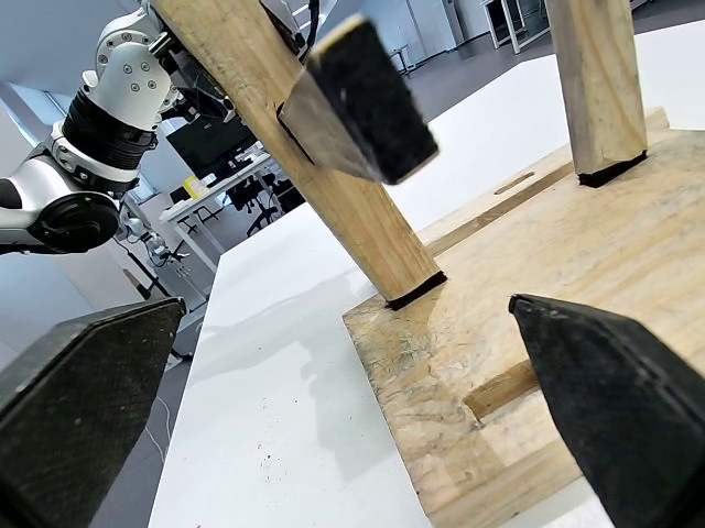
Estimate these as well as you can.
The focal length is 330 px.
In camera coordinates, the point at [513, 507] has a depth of 5 inches.
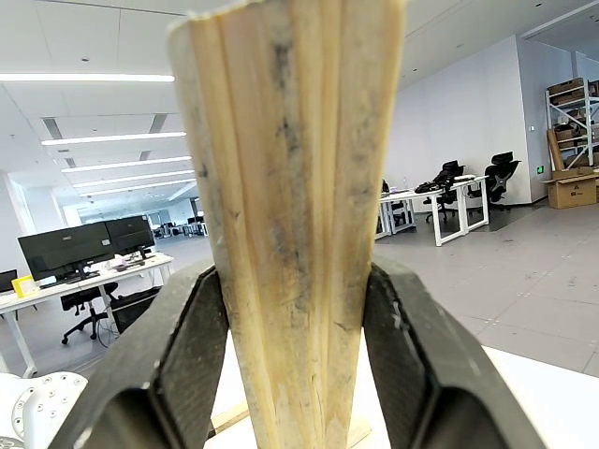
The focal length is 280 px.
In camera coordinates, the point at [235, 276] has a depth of 3 inches.
